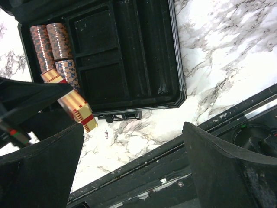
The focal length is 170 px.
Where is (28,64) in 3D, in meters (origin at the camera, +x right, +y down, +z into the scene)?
(-0.241, -0.088, 0.363)

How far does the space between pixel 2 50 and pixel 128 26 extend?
381mm

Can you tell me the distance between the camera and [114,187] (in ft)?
1.56

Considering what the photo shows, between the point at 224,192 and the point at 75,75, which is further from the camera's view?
the point at 75,75

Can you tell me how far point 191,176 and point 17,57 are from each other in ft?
1.74

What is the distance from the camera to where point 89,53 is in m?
0.34

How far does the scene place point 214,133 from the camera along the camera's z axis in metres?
0.33

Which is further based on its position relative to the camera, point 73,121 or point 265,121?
point 265,121

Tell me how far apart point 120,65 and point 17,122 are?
186 millimetres

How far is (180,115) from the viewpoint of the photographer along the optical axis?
34.4 centimetres

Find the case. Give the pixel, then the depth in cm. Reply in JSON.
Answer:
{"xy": [130, 65], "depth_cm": 32.3}

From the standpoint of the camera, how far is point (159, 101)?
0.29 metres

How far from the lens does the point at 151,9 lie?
0.29 meters

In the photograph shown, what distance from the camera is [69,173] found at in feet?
0.39

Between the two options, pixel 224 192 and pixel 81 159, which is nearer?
pixel 224 192

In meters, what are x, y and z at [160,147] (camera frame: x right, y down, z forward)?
(0.047, 0.097, 0.384)

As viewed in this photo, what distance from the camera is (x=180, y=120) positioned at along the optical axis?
0.35 metres

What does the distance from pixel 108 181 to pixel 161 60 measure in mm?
367
